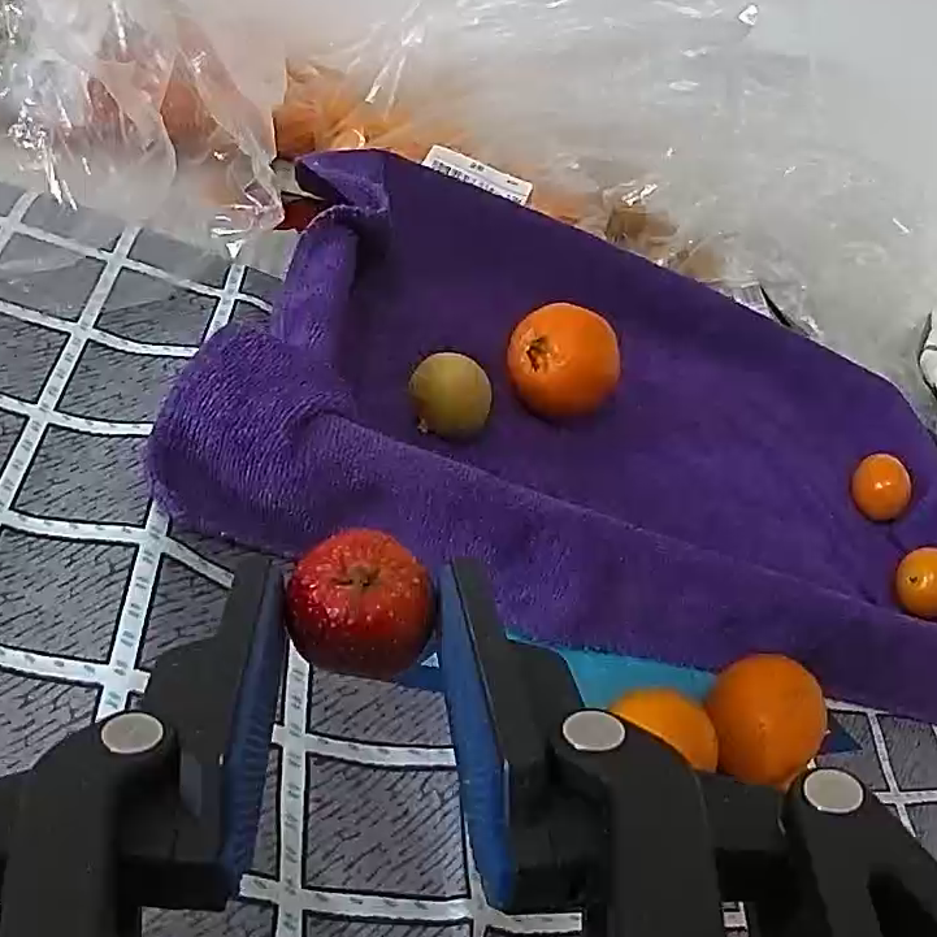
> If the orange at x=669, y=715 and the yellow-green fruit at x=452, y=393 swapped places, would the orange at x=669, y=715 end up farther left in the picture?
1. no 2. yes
2. yes
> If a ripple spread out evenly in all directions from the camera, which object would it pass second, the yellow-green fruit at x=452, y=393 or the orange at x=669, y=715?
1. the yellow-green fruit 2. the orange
1. the yellow-green fruit
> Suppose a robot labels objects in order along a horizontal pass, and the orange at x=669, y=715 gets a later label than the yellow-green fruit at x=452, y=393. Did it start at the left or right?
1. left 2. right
1. left
